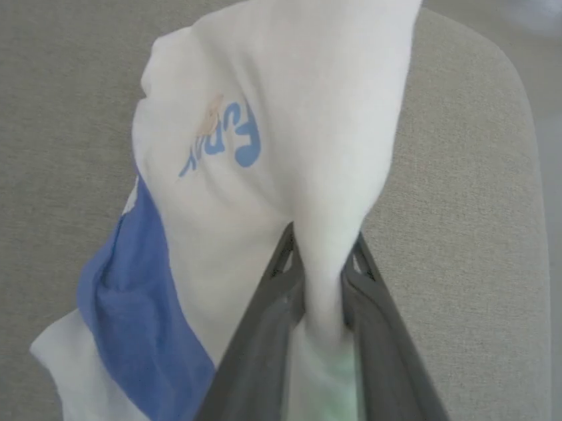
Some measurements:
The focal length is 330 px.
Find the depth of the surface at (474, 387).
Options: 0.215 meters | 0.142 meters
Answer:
0.215 meters
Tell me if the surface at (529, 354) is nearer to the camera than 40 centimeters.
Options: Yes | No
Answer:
Yes
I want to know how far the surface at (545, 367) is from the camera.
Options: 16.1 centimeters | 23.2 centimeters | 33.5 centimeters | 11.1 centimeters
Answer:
23.2 centimeters
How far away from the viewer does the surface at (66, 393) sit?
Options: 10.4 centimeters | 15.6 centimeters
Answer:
15.6 centimeters
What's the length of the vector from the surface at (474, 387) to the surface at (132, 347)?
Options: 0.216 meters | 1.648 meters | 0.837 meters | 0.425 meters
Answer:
0.216 meters
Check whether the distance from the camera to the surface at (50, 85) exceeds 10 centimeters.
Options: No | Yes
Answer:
Yes
